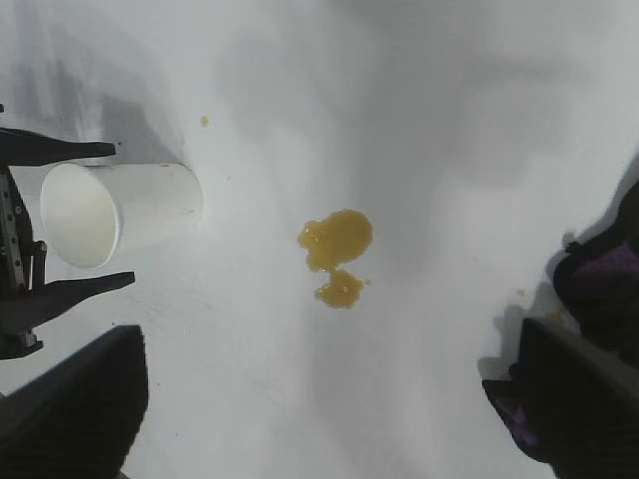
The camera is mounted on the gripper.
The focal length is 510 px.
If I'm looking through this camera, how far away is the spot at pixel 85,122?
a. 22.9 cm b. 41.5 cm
b
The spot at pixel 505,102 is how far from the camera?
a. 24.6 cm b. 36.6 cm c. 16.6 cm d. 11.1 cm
a
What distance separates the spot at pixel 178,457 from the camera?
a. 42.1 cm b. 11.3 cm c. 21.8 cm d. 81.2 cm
a
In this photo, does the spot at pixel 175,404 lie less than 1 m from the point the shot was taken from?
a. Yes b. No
a
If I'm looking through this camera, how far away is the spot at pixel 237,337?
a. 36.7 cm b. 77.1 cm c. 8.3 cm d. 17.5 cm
a
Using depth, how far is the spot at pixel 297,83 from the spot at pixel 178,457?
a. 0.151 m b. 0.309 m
b
